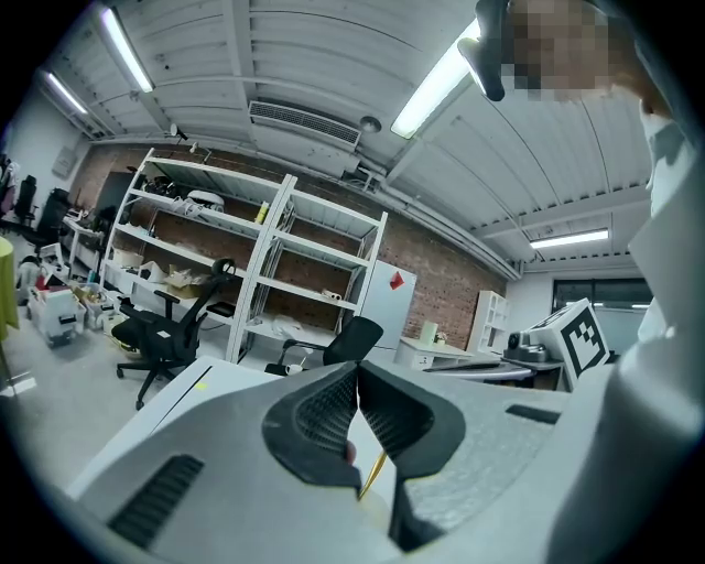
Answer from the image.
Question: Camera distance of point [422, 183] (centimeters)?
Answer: About 212.5 cm.

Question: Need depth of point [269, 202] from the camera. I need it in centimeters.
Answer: About 173.8 cm.

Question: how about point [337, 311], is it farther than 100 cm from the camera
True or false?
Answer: True.

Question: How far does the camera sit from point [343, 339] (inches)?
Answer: About 46.0 in.

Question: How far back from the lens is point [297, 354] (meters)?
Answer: About 1.898 m.

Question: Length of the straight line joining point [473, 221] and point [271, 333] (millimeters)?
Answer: About 3429 mm.

